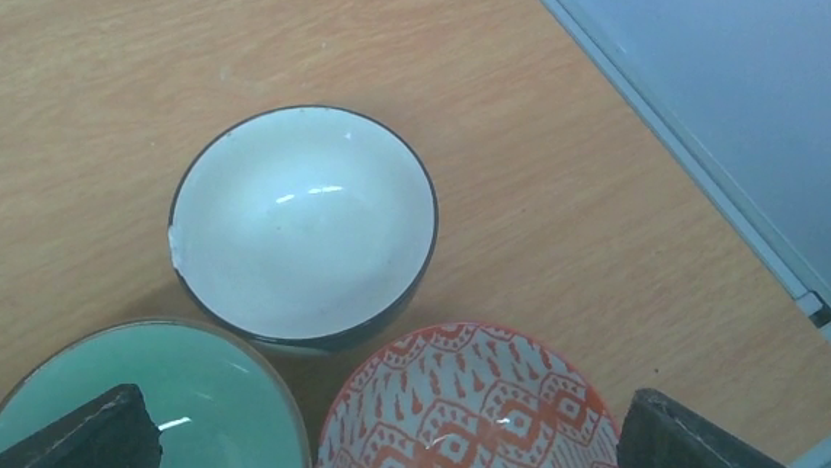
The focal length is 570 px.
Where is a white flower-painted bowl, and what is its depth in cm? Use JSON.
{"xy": [304, 215], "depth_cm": 28.6}
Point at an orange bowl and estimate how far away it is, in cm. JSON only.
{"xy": [468, 445], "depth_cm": 24.0}
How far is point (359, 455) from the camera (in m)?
0.23
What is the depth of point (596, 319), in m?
0.29
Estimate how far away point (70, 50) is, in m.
0.36
